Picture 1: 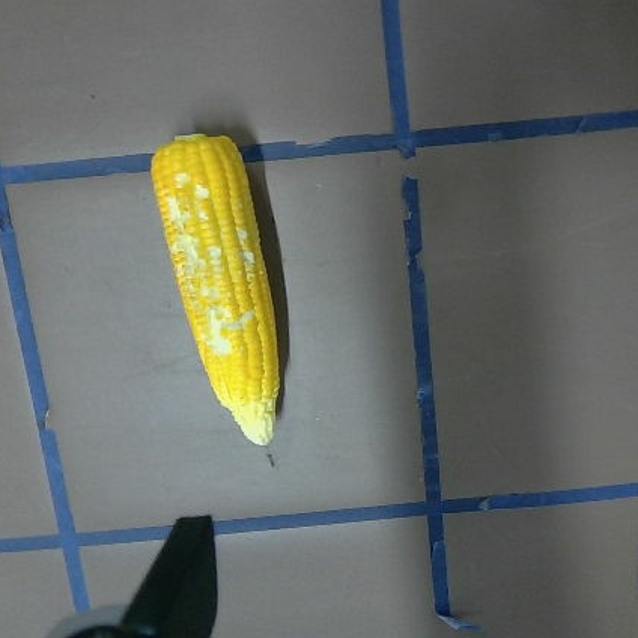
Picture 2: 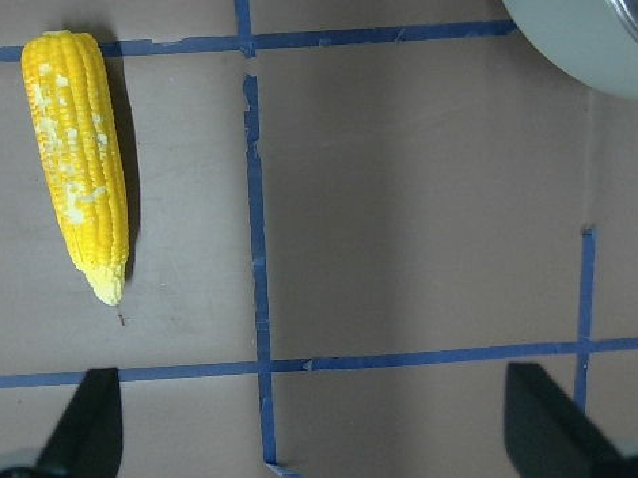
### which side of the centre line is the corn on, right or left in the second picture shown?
left

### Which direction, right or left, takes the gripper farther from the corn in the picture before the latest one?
right

